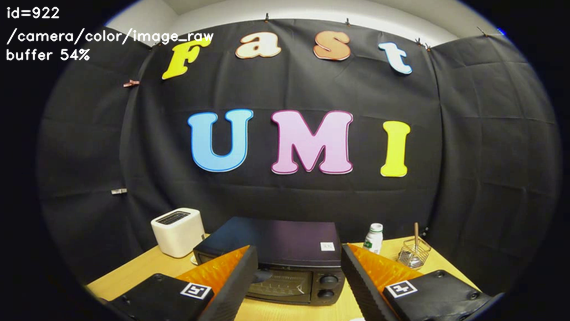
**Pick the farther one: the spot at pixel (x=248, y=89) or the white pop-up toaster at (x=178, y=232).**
spot at pixel (x=248, y=89)

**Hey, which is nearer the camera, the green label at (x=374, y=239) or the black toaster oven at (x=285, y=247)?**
black toaster oven

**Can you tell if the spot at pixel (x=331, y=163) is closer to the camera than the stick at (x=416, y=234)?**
No

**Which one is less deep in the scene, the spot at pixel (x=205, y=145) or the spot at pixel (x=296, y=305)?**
spot at pixel (x=296, y=305)

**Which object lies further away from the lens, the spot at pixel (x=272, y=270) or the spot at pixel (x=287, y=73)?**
spot at pixel (x=287, y=73)

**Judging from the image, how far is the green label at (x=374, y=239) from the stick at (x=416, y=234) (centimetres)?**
18.8

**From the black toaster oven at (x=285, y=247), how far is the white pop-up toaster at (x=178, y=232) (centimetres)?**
39.9

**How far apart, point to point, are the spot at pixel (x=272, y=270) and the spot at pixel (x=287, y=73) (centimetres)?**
88.3

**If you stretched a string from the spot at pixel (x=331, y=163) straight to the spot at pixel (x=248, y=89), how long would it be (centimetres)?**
55.6

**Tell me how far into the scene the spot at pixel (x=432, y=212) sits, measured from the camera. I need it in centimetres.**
78.2

